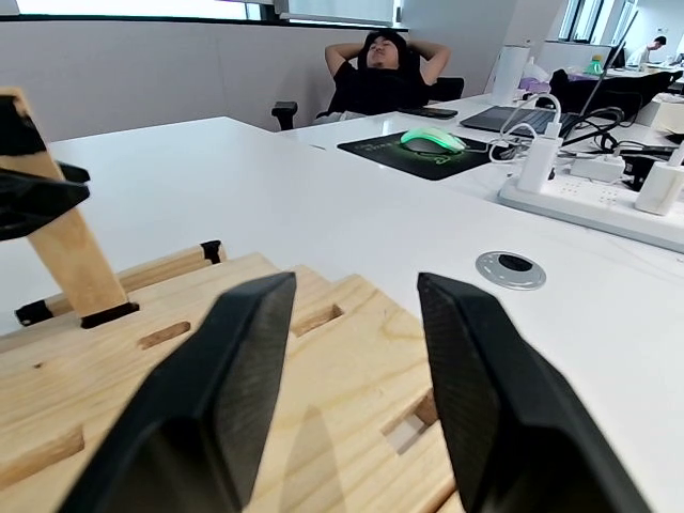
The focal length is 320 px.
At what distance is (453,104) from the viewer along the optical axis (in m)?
1.10

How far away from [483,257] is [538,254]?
0.06 m

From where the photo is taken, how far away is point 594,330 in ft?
0.78

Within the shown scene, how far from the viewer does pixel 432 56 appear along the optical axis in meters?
1.68

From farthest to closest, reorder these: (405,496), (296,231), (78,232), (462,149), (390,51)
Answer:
(390,51), (462,149), (296,231), (78,232), (405,496)

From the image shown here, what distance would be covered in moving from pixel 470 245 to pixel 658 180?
21.1 centimetres

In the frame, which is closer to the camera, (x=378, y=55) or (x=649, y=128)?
(x=649, y=128)

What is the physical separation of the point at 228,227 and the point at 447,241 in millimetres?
235

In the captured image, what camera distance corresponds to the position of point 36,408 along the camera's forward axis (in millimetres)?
152

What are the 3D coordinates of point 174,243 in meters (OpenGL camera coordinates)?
(-0.170, 0.029, -0.322)

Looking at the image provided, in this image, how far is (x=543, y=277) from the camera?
28.7 centimetres

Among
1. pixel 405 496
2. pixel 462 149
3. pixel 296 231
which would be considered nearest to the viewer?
pixel 405 496

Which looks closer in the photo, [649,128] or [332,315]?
[332,315]

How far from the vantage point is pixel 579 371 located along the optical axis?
8.14 inches

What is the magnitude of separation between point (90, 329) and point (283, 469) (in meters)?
0.15

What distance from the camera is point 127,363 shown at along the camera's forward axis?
176 mm

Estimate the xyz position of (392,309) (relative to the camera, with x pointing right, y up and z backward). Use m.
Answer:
(0.031, -0.024, -0.214)

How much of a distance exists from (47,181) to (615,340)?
34.4 centimetres

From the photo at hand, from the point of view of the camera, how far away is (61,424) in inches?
5.74

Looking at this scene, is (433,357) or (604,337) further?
(604,337)

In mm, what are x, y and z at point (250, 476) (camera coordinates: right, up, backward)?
(-21, -44, -71)

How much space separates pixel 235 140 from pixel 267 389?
2.174 feet

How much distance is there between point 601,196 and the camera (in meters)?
0.39
